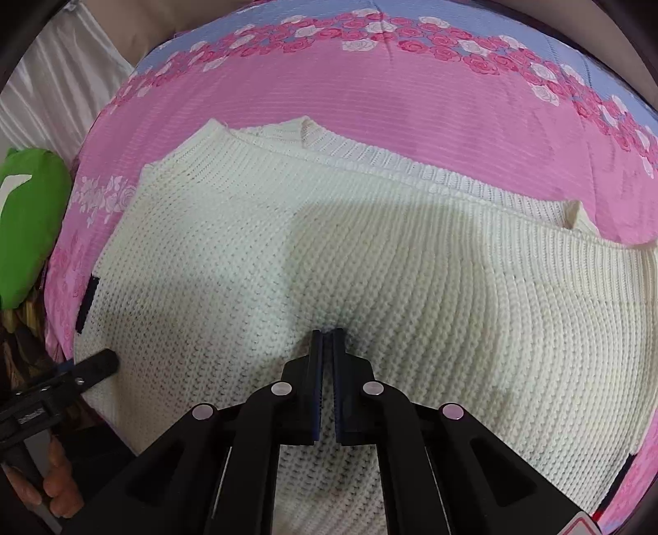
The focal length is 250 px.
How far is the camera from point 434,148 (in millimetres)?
139

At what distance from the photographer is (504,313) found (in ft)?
0.320

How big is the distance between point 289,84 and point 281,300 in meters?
0.191

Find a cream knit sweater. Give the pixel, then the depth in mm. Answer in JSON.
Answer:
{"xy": [370, 255], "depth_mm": 119}

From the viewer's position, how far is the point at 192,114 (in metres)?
0.199

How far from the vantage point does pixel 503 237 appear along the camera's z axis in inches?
4.45

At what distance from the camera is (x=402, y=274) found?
113 millimetres

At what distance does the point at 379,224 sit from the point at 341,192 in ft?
0.096

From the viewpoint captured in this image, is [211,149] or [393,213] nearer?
[393,213]

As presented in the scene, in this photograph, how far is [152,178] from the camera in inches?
5.79

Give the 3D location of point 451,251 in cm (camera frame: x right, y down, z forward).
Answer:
(5.9, -1.2, 11.4)

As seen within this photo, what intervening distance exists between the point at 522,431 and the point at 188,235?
20.7 cm

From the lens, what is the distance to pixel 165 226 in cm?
13.7

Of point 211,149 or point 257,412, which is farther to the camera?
point 211,149

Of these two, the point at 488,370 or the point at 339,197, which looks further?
the point at 339,197

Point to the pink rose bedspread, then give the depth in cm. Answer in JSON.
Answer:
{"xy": [370, 98], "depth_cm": 15.6}

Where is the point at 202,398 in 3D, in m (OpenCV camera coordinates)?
(-0.068, 0.065, 0.111)

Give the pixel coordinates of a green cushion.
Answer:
[29,222]

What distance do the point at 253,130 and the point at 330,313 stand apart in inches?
5.47

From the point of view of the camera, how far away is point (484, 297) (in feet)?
0.335
